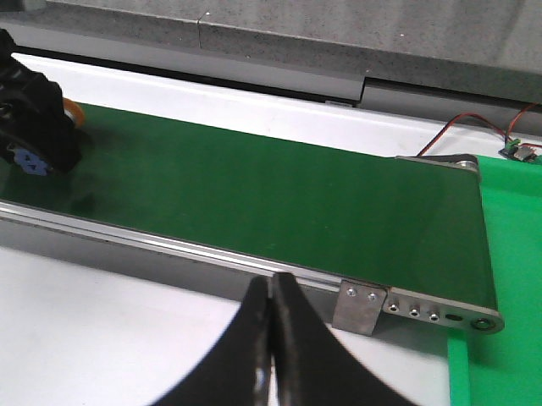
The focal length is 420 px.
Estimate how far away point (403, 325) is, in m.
0.358
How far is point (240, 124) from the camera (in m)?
0.552
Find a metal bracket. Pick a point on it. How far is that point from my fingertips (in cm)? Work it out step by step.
Where the fingertips would meet: pixel (279, 307), depth: about 11.7 cm
Metal bracket: pixel (360, 302), depth: about 31.9 cm
Forward = object depth - fingertip depth = 31.9 - 11.7 = 20.2 cm
Right of the fingertips: about 6.7 cm
Down from the fingertips: about 5.1 cm
Distance = sqrt(forward^2 + right^2 + down^2) = sqrt(20.2^2 + 6.7^2 + 5.1^2) = 21.9 cm
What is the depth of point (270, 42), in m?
0.536
